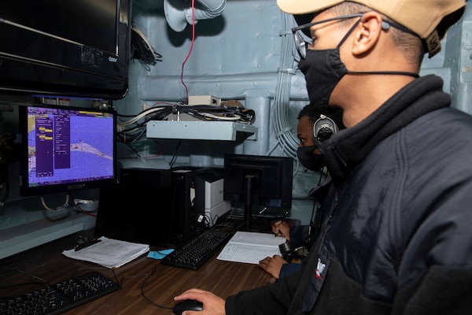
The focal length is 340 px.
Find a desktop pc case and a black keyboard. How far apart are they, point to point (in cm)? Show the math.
Desktop pc case: at (149, 207), depth: about 142.8 cm
Black keyboard: at (198, 250), depth: about 132.5 cm
Difference across the image: about 26.5 cm
Depth difference = 142.8 - 132.5 = 10.3 cm
Straight-line distance = sqrt(difference across the image^2 + depth difference^2) = sqrt(26.5^2 + 10.3^2) = 28.4 cm
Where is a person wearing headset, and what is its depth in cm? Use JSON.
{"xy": [311, 164], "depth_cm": 159.2}
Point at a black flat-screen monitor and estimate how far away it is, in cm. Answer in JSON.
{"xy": [66, 149], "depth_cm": 128.5}
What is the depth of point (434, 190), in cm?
58.7
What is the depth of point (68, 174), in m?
1.299
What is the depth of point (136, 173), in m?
1.580
